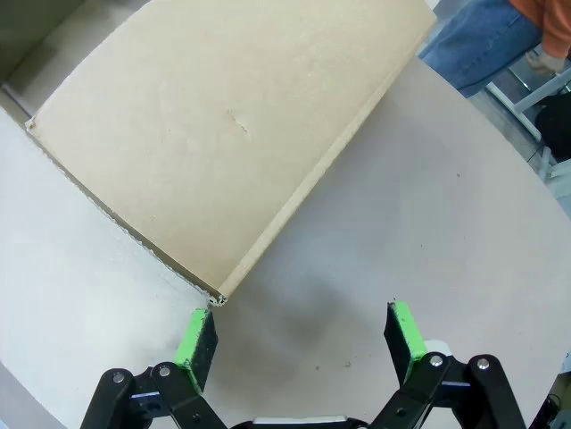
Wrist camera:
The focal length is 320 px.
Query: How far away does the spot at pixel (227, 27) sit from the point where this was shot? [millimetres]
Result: 133 mm
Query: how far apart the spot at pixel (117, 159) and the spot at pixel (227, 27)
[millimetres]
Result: 80 mm
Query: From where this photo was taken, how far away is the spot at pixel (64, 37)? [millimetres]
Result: 252 mm
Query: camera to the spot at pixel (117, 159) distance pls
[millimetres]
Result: 120 mm
